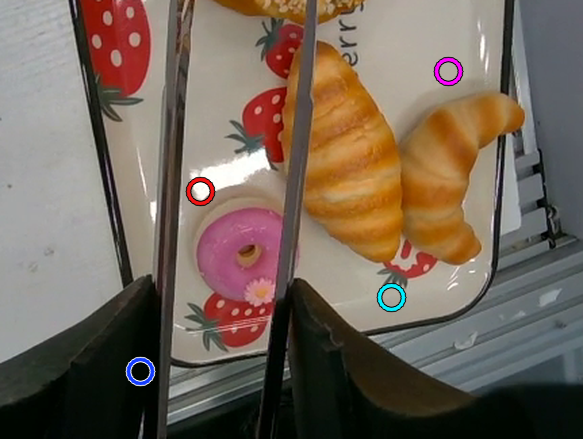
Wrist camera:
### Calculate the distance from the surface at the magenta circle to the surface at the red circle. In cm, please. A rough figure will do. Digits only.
18

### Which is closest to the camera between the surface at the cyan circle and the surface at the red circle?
surface at the red circle

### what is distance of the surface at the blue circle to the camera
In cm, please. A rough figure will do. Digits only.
12

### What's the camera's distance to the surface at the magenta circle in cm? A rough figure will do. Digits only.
36

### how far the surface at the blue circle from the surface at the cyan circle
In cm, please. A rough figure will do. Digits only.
30

